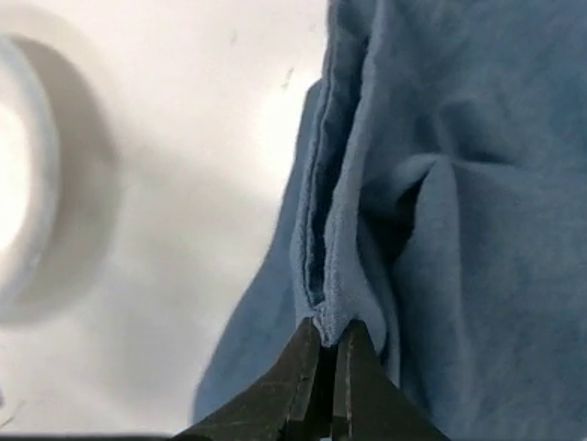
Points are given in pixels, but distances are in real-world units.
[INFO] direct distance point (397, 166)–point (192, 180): 16 cm
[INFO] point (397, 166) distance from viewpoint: 27 cm
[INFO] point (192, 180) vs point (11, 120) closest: point (192, 180)
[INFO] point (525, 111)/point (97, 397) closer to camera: point (525, 111)
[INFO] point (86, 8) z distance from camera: 42 cm
